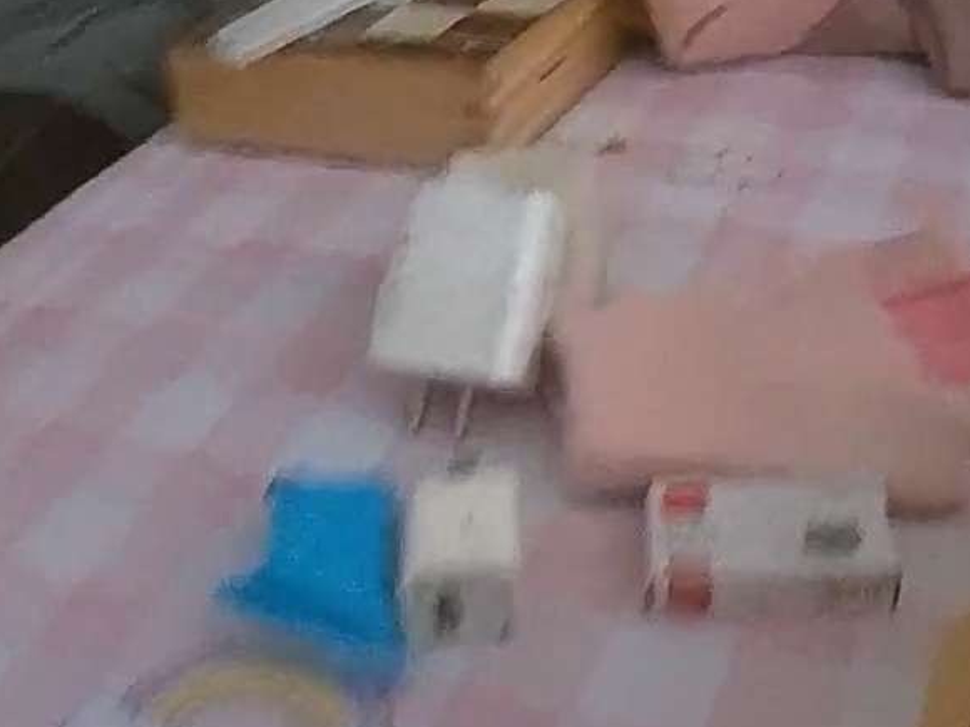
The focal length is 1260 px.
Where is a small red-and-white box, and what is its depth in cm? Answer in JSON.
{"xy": [768, 547], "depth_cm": 27.5}
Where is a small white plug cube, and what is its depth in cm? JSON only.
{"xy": [459, 555], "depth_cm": 26.0}
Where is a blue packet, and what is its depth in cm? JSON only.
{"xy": [321, 575], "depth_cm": 26.3}
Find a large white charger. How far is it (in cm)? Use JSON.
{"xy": [475, 296], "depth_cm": 31.4}
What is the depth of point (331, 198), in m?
0.44
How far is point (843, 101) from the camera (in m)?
0.49
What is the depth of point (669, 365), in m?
0.31
